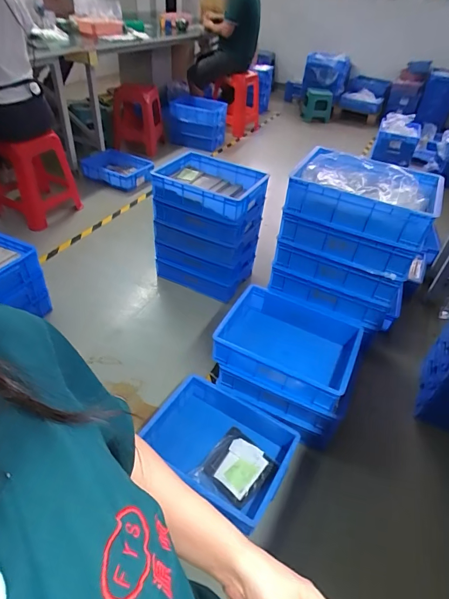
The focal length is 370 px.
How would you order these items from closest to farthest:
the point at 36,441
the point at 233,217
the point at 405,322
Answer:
the point at 36,441, the point at 233,217, the point at 405,322

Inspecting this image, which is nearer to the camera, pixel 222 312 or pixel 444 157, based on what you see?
pixel 222 312

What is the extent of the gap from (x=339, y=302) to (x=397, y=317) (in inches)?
21.02

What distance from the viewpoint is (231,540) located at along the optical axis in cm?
36.6

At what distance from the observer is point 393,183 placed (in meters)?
1.046

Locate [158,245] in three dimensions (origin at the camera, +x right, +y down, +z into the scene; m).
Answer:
(-0.295, -0.240, 1.660)

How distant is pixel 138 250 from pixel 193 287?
0.360 m

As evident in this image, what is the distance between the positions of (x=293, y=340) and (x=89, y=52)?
199.5 cm

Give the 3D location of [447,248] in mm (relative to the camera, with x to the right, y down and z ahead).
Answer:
(987, -226, 1643)

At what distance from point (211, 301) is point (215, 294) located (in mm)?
39

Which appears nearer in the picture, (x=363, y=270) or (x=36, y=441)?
(x=36, y=441)

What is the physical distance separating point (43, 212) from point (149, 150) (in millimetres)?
1124

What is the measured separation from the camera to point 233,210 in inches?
53.67

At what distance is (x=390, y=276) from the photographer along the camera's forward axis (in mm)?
1069

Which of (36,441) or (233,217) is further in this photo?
(233,217)

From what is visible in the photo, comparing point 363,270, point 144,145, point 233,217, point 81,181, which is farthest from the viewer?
point 144,145

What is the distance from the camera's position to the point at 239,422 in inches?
48.05

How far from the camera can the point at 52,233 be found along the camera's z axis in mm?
2000

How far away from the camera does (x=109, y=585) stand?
0.183m

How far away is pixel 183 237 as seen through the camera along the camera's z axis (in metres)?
1.566

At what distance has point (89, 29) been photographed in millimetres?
2238

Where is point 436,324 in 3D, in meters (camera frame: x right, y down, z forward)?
(0.861, 0.100, 1.510)

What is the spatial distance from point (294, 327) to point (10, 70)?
5.163ft
